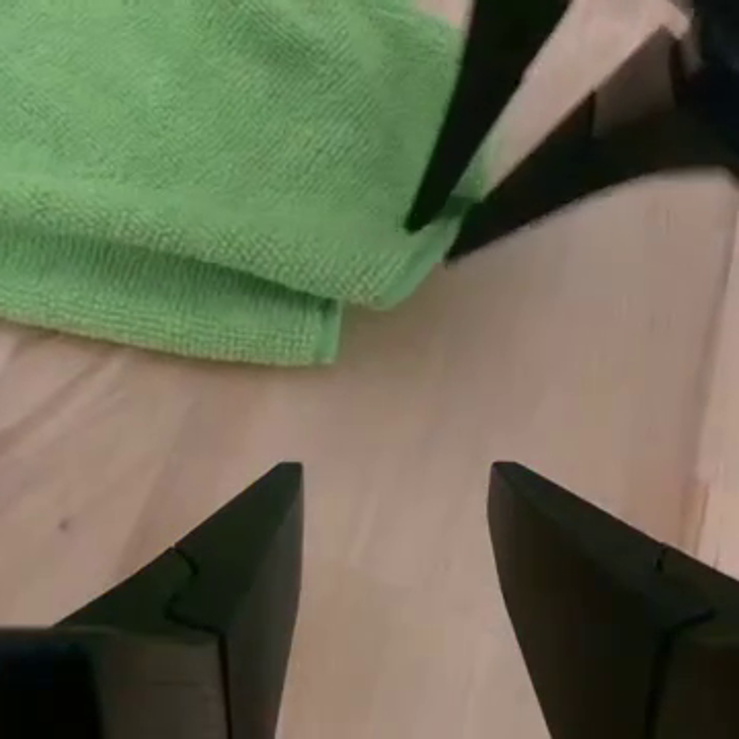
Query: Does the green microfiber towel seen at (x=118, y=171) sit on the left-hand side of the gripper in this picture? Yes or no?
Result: yes
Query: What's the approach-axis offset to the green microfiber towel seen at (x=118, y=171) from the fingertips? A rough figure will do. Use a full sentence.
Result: The gripper's remaining advance to be level with the green microfiber towel seen at (x=118, y=171) is 9 centimeters.
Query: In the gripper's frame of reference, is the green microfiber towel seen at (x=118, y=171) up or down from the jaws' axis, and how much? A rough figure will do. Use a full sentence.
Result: For the arm to point straight at the green microfiber towel seen at (x=118, y=171), its up/down shift in the gripper's own frame is 4 centimeters up.
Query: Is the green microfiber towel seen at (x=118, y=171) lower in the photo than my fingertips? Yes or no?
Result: No.
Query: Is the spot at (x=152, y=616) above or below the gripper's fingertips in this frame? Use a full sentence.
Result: In the frame, the spot at (x=152, y=616) is below the gripper's fingertips.
